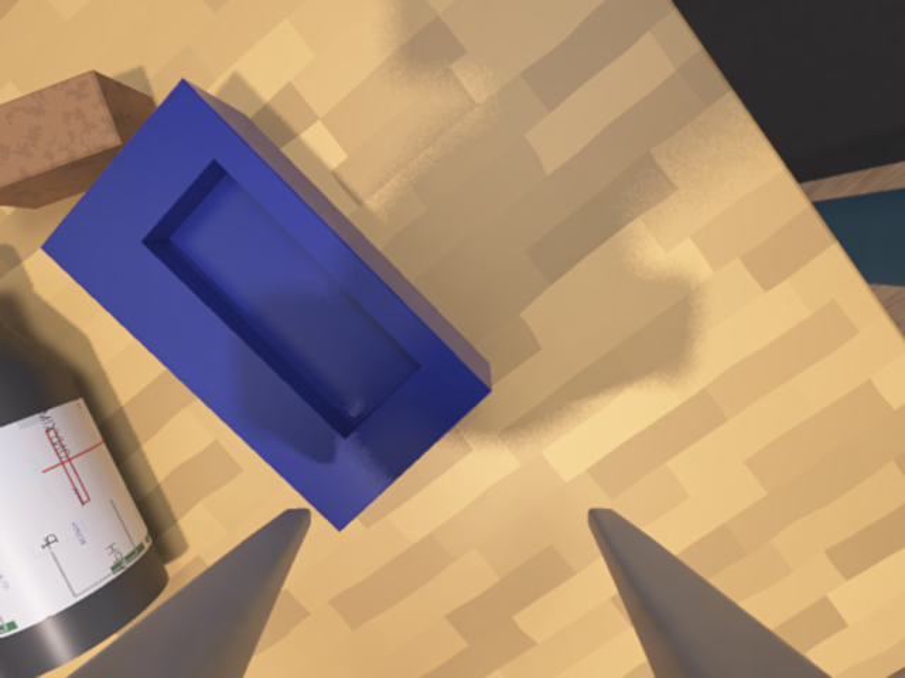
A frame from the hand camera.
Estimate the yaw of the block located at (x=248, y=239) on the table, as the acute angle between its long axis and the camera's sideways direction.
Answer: 46 degrees
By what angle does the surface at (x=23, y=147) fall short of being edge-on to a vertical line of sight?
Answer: 90 degrees
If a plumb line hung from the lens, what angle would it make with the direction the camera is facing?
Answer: 10 degrees
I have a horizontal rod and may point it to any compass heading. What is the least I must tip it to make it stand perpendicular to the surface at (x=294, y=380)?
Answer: 2 degrees
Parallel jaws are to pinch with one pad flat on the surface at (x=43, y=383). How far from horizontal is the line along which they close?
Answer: 3 degrees
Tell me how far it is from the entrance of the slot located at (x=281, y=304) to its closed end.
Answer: 1.2 centimetres
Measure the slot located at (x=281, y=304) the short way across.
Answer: 3.1 centimetres
